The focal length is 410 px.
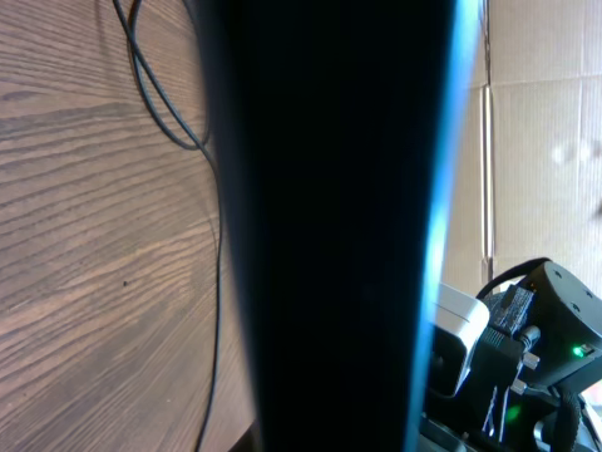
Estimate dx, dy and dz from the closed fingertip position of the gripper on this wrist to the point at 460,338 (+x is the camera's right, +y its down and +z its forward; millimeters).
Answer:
(55, 11, 61)

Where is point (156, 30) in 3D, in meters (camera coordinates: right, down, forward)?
(-0.138, -0.187, 0.403)

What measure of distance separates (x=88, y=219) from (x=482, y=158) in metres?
0.802

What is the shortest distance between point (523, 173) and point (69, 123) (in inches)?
33.89

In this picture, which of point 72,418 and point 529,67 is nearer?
point 72,418

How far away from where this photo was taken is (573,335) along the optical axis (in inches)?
8.01

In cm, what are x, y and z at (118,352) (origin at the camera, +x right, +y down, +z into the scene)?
(-13.5, 9.4, 31.7)

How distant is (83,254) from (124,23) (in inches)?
7.79

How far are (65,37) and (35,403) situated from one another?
23.4cm

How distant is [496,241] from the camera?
0.903 metres

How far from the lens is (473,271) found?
930mm

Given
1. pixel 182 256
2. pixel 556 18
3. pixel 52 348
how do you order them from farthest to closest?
1. pixel 556 18
2. pixel 182 256
3. pixel 52 348

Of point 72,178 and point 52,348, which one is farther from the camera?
point 72,178

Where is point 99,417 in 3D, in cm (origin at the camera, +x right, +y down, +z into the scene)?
(-13.8, 13.2, 29.3)

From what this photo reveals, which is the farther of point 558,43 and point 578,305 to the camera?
point 558,43

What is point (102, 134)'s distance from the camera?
12.55 inches

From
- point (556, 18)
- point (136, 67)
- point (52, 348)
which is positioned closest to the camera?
point (52, 348)

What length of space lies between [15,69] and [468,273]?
35.72 inches

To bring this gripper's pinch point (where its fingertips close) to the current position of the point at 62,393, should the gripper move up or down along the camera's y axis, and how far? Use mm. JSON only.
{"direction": "down", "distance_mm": 69}

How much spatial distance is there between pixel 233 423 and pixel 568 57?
2.975ft

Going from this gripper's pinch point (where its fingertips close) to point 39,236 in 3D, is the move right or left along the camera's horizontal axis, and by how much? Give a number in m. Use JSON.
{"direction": "left", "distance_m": 0.164}

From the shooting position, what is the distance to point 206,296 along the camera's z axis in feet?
1.533

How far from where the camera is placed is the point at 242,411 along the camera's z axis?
1.784 ft

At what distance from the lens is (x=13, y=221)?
0.794 ft

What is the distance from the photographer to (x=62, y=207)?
0.276m

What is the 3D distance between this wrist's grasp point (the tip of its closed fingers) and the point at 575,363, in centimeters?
18.6

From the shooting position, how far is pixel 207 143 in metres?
0.500
